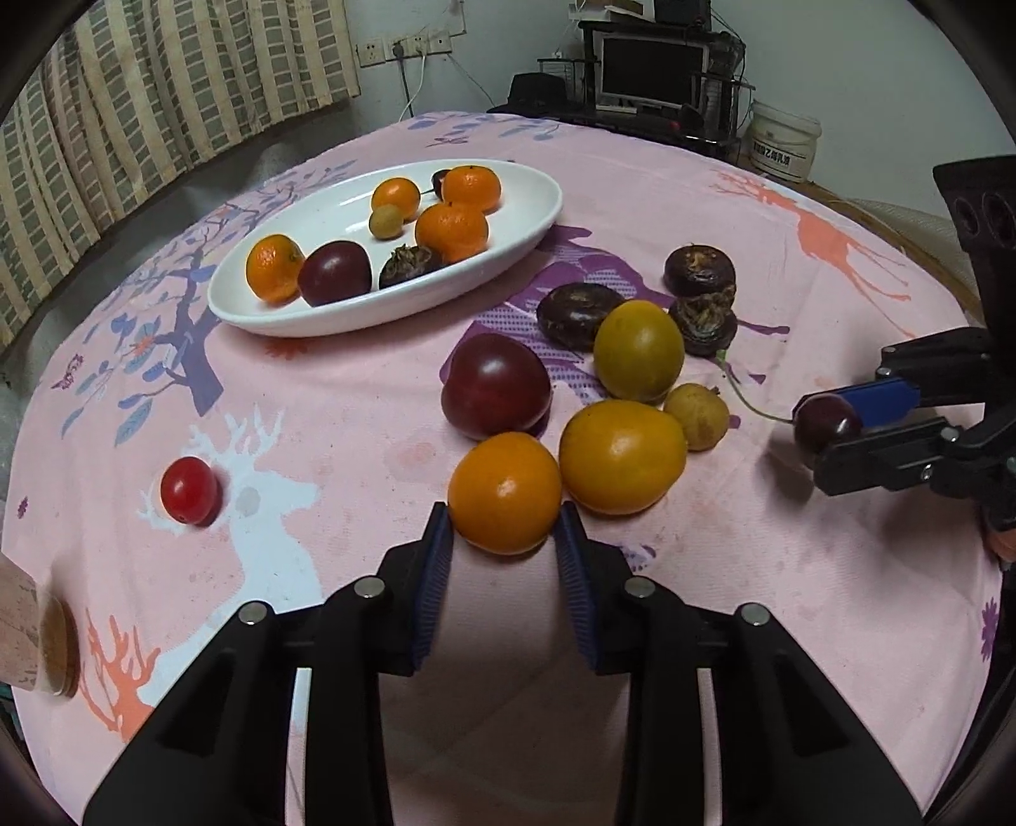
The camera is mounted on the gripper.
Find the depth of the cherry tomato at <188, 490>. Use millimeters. about 125 mm
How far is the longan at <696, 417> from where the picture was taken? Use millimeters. about 126 mm
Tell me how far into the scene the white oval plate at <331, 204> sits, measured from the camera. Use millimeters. about 299 mm
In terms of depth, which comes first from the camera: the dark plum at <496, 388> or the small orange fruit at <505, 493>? the small orange fruit
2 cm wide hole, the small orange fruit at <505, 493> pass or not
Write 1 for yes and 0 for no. 0
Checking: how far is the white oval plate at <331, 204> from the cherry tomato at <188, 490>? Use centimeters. about 28.9 cm
